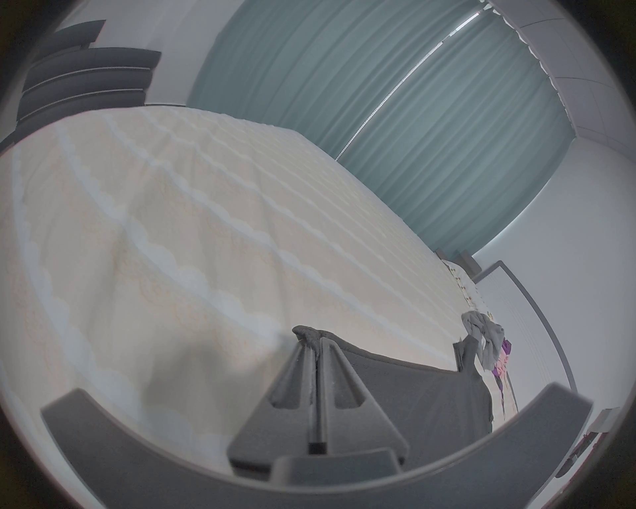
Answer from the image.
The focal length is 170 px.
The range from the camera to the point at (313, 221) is 253 millimetres.
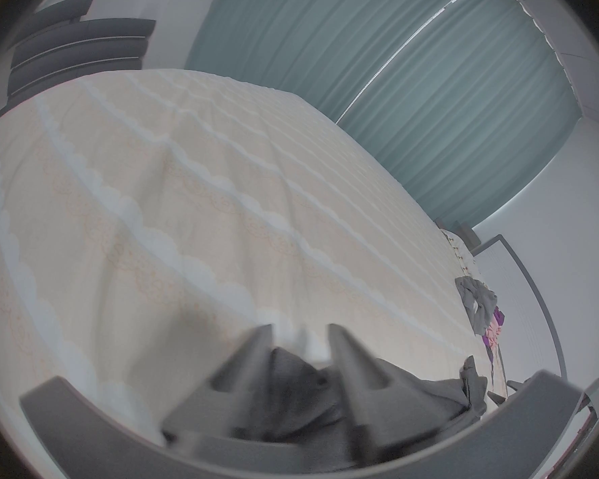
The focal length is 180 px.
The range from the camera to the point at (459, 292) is 498 millimetres.
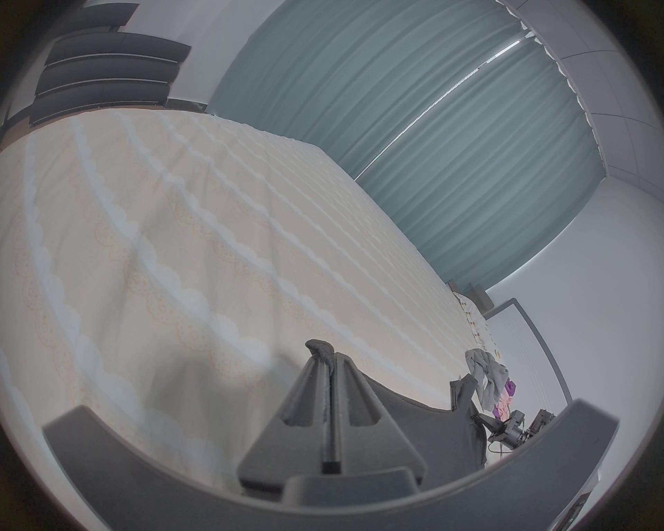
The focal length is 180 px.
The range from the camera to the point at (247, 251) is 174 millimetres.
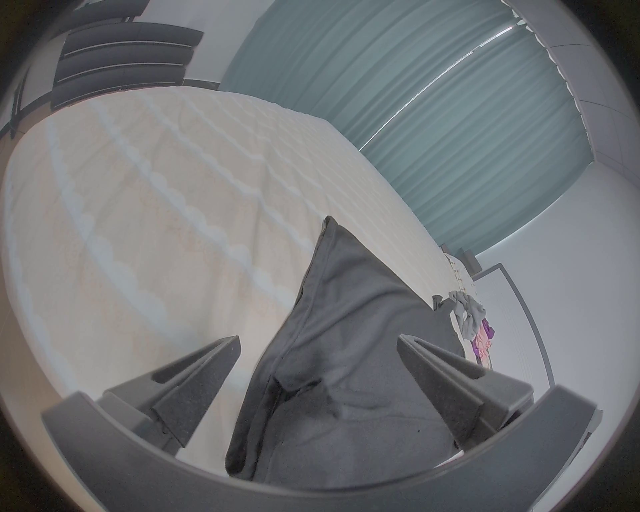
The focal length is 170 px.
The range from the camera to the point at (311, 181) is 312 millimetres.
